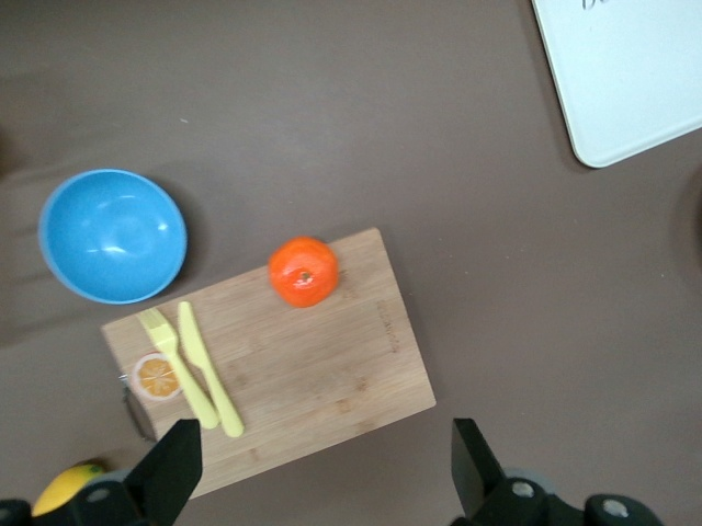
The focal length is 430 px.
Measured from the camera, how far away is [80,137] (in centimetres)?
44.9

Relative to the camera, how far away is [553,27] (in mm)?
491

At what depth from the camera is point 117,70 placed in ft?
1.457

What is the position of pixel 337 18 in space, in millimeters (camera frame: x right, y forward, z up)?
(-19, 463, 274)

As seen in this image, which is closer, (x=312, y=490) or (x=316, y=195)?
(x=316, y=195)

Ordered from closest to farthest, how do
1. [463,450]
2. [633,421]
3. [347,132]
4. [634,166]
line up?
[463,450], [347,132], [634,166], [633,421]

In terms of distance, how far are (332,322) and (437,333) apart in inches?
5.26

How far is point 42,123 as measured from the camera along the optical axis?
1.453ft

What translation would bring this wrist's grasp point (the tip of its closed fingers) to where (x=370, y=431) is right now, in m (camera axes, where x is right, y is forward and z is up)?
(0.030, 0.365, -0.142)

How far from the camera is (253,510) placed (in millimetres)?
537

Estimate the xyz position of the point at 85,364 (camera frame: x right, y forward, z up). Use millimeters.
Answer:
(-310, 485, -111)

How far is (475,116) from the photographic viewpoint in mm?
497

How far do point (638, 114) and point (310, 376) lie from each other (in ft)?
1.680

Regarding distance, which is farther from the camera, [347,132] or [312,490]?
[312,490]

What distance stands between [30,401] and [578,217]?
69.1cm

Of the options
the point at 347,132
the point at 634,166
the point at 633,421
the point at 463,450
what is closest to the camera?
the point at 463,450

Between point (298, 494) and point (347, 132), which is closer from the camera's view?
point (347, 132)

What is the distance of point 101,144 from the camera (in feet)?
1.486

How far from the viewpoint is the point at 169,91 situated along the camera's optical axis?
1.487ft

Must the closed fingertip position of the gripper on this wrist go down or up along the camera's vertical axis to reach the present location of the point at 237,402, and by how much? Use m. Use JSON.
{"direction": "down", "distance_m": 0.097}

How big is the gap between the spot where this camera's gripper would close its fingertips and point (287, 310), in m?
0.333

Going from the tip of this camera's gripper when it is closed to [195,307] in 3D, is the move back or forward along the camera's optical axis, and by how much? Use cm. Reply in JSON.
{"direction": "forward", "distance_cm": 31.3}

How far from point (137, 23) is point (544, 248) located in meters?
0.527

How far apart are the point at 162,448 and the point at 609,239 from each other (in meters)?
0.571

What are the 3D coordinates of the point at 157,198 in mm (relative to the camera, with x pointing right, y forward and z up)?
(-203, 435, 71)

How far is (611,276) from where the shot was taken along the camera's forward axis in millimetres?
548

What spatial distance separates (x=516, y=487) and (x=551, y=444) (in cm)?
55.3
